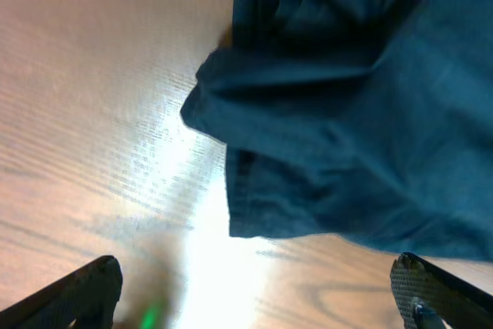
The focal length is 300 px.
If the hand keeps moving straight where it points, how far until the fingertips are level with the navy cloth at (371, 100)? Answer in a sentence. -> I'd say 143 millimetres.
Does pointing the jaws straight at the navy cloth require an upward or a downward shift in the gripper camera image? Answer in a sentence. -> Shift up.
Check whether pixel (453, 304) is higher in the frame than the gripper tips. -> No.
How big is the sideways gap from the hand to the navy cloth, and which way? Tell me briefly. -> Roughly 83 millimetres to the right for the navy cloth.
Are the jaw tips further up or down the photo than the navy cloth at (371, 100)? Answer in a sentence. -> In the photo, the jaw tips appear further down.
